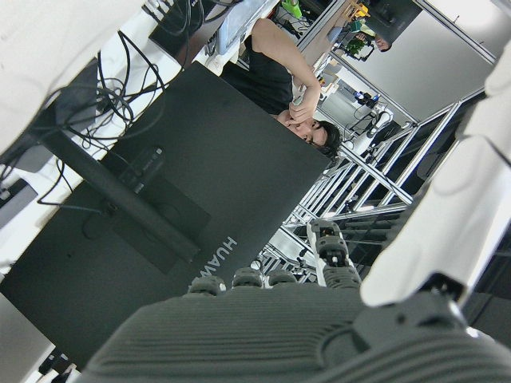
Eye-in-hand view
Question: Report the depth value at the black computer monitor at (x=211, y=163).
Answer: 63.2 centimeters

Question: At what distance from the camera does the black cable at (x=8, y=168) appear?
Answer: 55.0 centimeters

